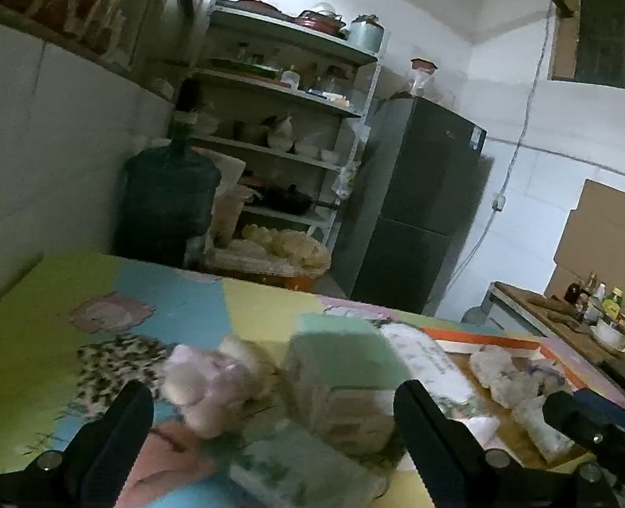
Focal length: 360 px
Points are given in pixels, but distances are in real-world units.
> I'd like to know the distance between pixel x=416, y=507 and pixel x=258, y=135. Roughly is fine. Reply in plain English.
I get 2.0 m.
> What's the straight distance from pixel x=371, y=132 over to the tissue pack at x=309, y=481? Roughly is fine. Reply in plain English.
It's about 2.3 m.
> depth from camera for the plush toy
Roughly is fine. Reply in plain English.
0.2 m, roughly.
> Identify the one closer to the camera: pixel x=469, y=204 or pixel x=263, y=47. Reply in plain English.
Pixel x=263, y=47, it seems.
